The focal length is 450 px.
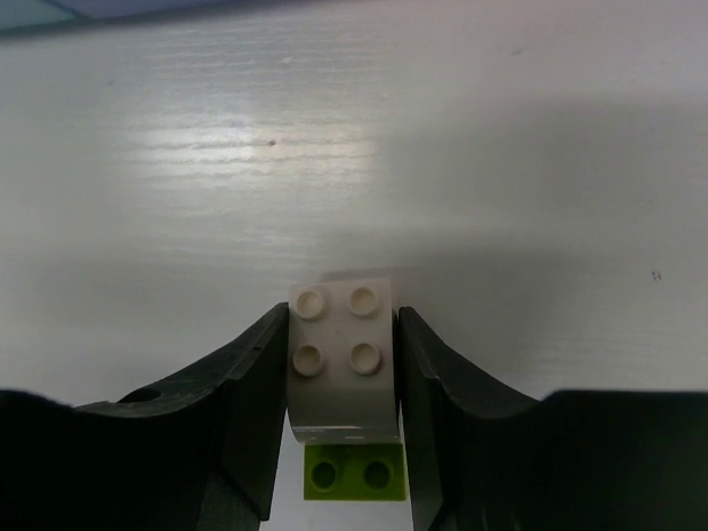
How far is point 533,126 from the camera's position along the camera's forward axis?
0.141 meters

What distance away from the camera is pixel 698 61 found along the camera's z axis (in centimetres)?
13.1

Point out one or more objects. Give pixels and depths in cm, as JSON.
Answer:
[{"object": "pale peach two-by-two lego", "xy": [342, 365], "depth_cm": 12.7}, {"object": "yellow-green lego", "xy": [353, 473], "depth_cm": 13.4}]

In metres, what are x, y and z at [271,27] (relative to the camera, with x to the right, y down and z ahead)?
(-0.027, -0.077, 0.144)

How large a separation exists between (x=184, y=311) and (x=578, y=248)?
14.2 centimetres

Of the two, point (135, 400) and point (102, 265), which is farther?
point (102, 265)

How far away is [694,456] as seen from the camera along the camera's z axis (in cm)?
3.1

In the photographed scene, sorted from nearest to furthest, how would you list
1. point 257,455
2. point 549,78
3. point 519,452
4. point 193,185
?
point 519,452 < point 257,455 < point 549,78 < point 193,185

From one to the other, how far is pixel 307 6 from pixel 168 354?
134 millimetres

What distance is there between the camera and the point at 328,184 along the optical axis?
0.152m

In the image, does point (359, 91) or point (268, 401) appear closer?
point (268, 401)

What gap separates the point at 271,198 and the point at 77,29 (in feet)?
0.284

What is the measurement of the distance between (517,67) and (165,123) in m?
0.118

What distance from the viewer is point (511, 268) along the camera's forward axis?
5.95 inches

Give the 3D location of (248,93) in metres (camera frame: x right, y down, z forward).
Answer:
(-0.035, -0.057, 0.149)

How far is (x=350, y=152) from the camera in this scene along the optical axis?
0.149 m

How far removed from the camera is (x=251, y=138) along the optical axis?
15.2cm

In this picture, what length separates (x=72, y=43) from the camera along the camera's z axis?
152 mm
